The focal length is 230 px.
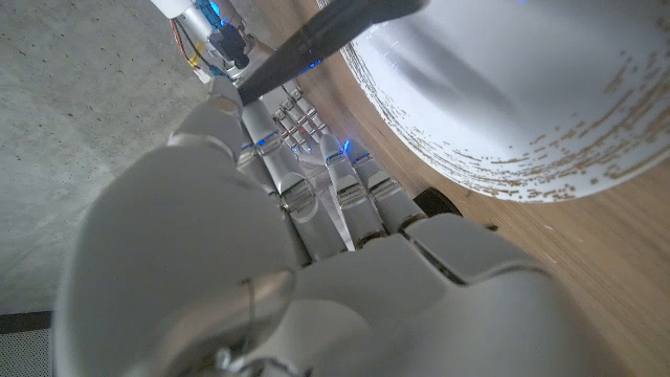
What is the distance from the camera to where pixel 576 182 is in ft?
0.348

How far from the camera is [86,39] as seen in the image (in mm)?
564

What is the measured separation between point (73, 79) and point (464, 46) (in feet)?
2.929

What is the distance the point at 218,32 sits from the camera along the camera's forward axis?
0.823ft

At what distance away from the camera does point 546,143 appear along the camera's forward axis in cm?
11.7

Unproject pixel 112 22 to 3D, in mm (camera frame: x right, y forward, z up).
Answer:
(-526, 568, 381)

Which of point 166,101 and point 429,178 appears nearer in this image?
point 429,178

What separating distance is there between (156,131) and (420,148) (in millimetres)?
911

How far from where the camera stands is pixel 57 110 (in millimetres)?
630

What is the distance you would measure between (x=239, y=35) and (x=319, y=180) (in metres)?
0.575

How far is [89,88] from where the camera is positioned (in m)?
0.633

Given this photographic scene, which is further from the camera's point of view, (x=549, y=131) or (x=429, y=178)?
(x=429, y=178)

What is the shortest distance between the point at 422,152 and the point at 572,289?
15.0 cm

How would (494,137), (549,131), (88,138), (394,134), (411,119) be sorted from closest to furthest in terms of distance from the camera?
(549,131) → (494,137) → (411,119) → (394,134) → (88,138)

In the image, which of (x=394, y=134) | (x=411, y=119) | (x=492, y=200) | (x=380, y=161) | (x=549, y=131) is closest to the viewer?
(x=549, y=131)

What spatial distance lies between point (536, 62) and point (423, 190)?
0.257 metres

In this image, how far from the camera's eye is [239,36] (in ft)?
0.833

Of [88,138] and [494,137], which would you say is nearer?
[494,137]

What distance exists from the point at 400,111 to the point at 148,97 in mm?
818

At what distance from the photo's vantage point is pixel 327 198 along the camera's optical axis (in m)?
0.779

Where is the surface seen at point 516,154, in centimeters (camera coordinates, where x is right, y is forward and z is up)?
(11.0, 13.8, 2.1)

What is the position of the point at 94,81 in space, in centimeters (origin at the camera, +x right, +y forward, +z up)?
(-62.9, 62.8, 27.7)

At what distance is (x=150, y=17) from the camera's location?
597 mm
